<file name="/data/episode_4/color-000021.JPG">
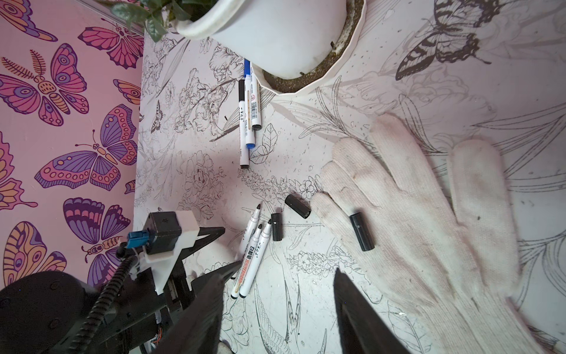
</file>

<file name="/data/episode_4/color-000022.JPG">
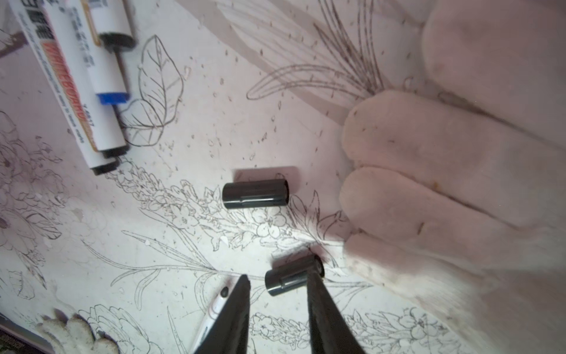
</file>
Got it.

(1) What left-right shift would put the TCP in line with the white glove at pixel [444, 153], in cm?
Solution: Right: 6.8 centimeters
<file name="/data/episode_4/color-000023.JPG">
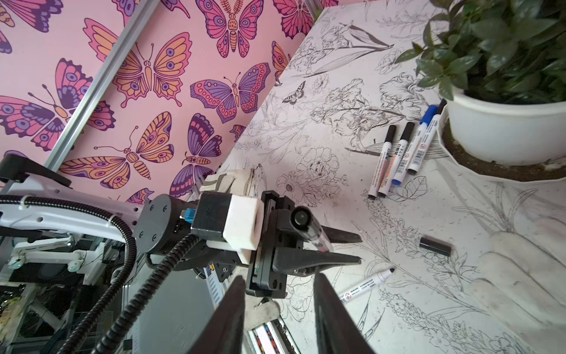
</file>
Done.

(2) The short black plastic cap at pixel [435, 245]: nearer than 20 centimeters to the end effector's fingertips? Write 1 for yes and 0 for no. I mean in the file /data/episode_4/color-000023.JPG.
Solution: 0
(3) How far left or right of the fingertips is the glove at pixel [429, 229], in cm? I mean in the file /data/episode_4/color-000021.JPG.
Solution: Right: 13.5 centimeters
